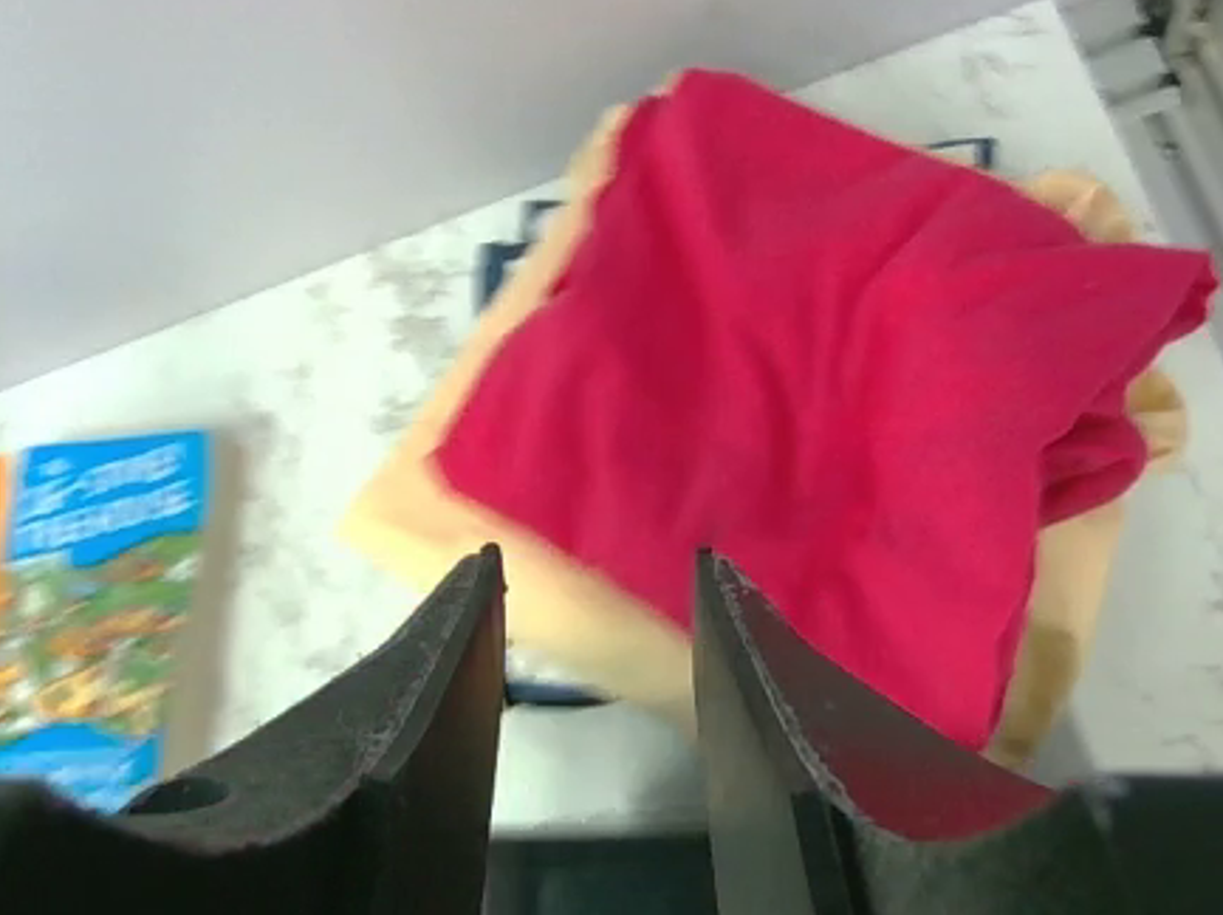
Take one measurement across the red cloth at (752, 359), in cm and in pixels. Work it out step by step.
Physical size ≈ 18.6 cm
Edge pixels: (563, 280), (1096, 505)
Size in pixels = √((1096 − 563)² + (505 − 280)²) = 579 px
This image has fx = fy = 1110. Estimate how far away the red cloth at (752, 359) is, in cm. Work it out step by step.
Distance = focal length × physical size ÷ size in pixels = 1110 × 18.6 ÷ 579 = 35.7 cm
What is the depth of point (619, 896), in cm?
29.0
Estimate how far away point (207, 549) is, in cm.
55.3
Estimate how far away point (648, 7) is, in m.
0.477
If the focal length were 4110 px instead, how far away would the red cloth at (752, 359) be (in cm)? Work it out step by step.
Distance = focal length × physical size ÷ size in pixels = 4110 × 18.6 ÷ 579 = 132.0 cm
